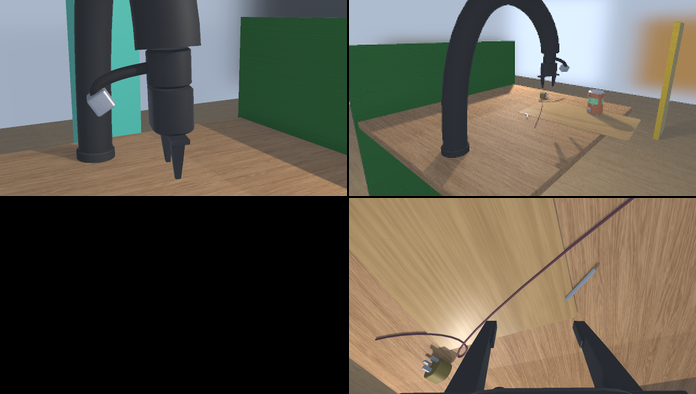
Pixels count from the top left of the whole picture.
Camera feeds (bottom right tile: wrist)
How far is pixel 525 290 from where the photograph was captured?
0.856 ft

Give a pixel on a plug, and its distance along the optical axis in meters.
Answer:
[436,370], 0.324 meters

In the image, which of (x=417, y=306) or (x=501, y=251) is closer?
(x=501, y=251)

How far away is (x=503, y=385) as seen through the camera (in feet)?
1.359

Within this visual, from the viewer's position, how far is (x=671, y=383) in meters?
0.422

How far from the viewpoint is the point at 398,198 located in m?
0.192

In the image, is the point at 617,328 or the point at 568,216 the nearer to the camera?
the point at 568,216

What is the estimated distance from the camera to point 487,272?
0.243 metres

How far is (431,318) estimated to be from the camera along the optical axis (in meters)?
0.292

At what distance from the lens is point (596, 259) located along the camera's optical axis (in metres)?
0.236

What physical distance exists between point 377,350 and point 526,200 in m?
0.393

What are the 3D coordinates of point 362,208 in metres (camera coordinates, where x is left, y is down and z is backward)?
(0.185, -0.102, -0.197)

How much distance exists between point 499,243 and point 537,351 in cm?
23.0

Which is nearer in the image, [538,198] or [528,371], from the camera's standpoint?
[538,198]

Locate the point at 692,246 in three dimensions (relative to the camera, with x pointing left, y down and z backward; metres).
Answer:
(-0.231, -0.068, -0.227)

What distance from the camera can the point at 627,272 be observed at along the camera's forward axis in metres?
0.247

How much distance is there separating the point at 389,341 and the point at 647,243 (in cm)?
46.0
